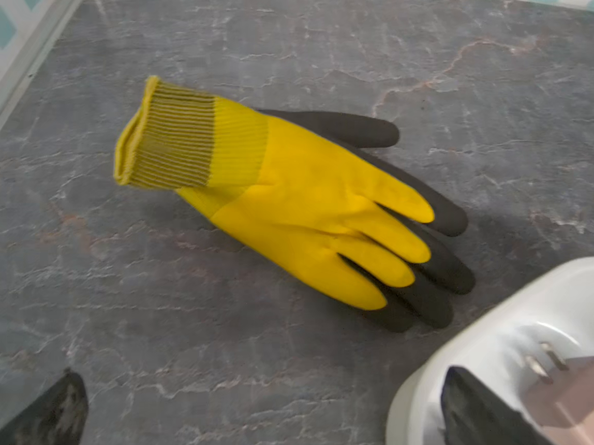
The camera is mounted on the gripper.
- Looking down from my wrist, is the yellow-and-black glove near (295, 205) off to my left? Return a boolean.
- False
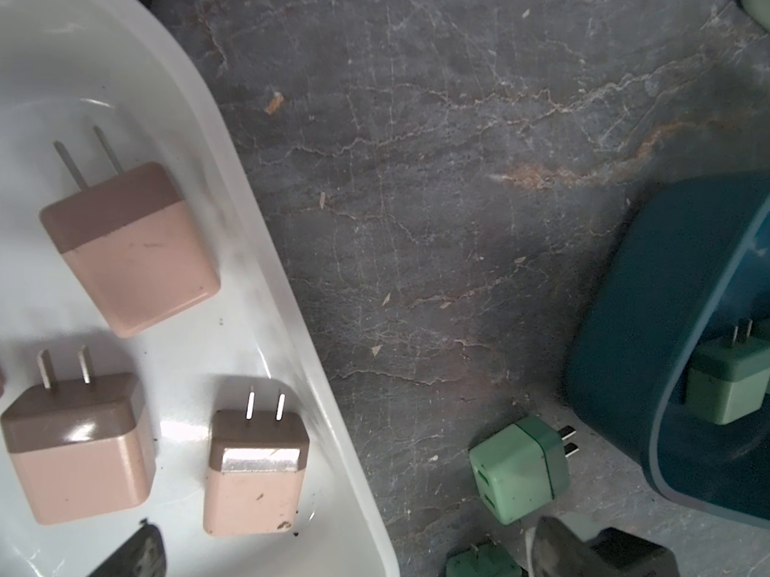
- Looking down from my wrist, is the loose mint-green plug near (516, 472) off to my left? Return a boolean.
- False
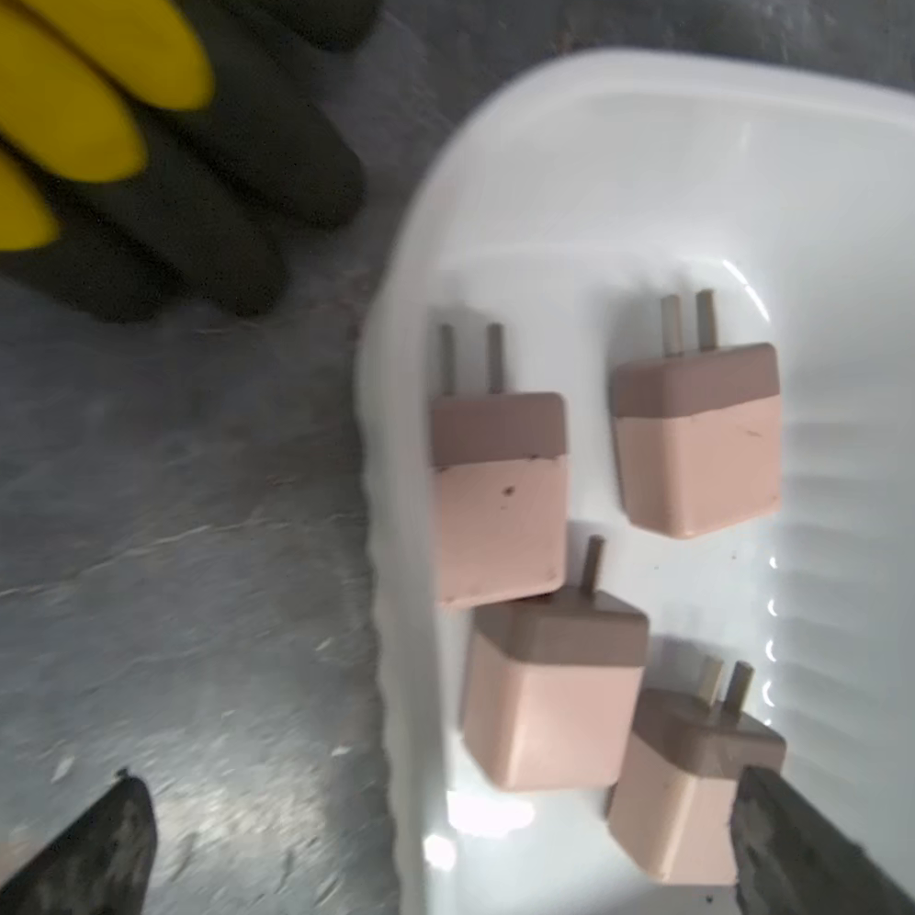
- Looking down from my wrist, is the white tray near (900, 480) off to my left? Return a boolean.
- False
